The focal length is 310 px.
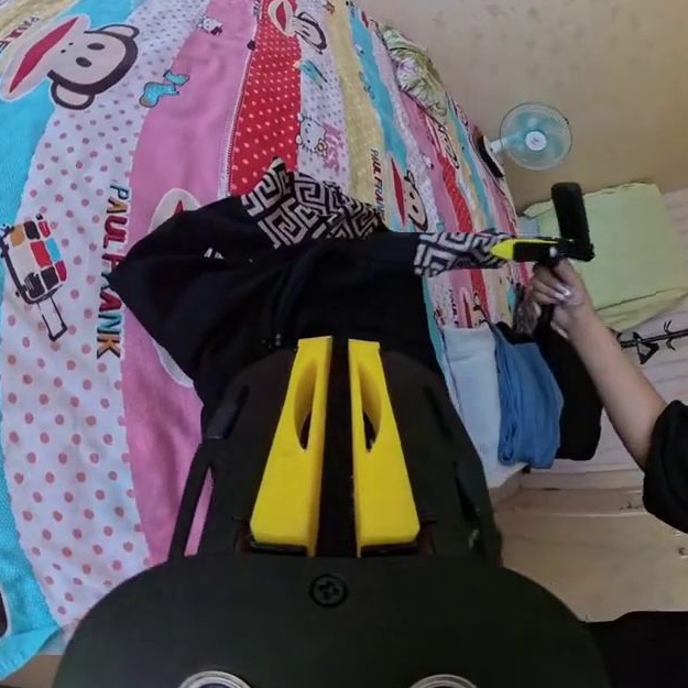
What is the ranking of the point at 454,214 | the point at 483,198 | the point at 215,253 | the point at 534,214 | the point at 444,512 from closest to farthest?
the point at 444,512 → the point at 215,253 → the point at 454,214 → the point at 483,198 → the point at 534,214

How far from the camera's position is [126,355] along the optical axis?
0.197m

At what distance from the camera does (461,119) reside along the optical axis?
1.023m

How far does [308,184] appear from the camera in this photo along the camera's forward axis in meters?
0.340

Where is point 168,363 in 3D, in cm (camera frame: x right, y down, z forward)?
(-13.6, 1.5, 21.9)

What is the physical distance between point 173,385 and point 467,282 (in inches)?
24.05

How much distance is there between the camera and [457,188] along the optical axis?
2.453ft

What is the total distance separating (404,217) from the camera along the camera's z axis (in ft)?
1.653

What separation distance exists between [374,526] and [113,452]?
20.6cm

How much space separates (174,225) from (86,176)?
95 millimetres

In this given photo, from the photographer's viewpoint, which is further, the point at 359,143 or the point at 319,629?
the point at 359,143

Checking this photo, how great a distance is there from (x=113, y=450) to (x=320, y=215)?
31.0 cm

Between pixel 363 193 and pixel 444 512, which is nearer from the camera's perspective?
pixel 444 512

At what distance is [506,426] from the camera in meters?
0.471

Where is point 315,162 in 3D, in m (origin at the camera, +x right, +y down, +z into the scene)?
(-0.038, -0.240, 0.370)

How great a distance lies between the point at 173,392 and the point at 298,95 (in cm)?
44.0

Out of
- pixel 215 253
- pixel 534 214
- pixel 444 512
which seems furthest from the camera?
pixel 534 214

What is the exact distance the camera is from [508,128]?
1000 millimetres

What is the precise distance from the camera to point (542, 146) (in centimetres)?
96.1

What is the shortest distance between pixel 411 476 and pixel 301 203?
0.332 metres

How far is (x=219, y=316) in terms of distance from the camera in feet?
0.689

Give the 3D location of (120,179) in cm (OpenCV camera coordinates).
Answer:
(-19.4, -14.4, 20.6)

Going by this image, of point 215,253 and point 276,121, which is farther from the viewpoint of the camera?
point 276,121
